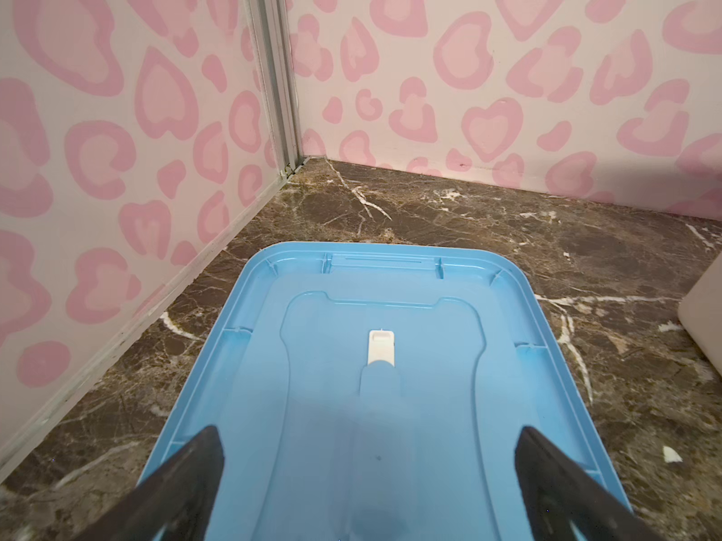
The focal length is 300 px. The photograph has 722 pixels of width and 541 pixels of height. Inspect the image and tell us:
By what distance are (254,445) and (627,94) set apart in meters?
0.482

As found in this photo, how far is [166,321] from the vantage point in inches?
9.94

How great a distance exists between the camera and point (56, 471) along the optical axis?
0.178m

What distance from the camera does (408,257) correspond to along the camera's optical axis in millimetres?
285

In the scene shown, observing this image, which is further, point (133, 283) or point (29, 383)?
point (133, 283)

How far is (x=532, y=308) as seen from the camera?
23.9 centimetres

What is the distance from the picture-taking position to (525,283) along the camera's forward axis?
25.2cm

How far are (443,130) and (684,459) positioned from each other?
0.380m

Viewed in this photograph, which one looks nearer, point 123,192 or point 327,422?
point 327,422

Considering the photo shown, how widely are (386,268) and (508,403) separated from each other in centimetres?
14.1

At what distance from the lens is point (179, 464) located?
0.077m

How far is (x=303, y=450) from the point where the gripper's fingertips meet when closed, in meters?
0.103

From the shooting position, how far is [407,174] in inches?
16.62

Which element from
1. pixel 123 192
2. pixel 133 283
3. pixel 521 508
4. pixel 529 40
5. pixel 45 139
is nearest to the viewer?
pixel 521 508

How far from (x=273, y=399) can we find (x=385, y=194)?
0.879 ft

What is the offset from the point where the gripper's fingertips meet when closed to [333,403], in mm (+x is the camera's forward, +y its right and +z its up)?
(104, -18, -30)

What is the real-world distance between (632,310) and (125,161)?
0.460 meters

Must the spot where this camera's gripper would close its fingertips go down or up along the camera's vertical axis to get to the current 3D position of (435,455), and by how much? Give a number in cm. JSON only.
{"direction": "down", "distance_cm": 5.0}

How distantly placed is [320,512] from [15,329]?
253 mm

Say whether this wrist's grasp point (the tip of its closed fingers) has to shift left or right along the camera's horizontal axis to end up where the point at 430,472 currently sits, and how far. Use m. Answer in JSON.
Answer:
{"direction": "right", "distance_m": 0.038}

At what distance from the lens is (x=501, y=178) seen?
1.406 feet

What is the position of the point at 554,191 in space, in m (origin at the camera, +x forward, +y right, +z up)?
(0.415, 0.269, 0.102)

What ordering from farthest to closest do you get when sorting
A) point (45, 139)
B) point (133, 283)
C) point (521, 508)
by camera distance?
point (133, 283) > point (45, 139) > point (521, 508)

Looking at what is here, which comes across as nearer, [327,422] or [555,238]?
[327,422]

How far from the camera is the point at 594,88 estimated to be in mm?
339

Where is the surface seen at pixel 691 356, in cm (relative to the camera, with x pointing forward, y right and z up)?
(22.4, 25.0, -6.0)

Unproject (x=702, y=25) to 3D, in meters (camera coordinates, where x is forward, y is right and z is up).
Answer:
(0.287, 0.330, 0.222)
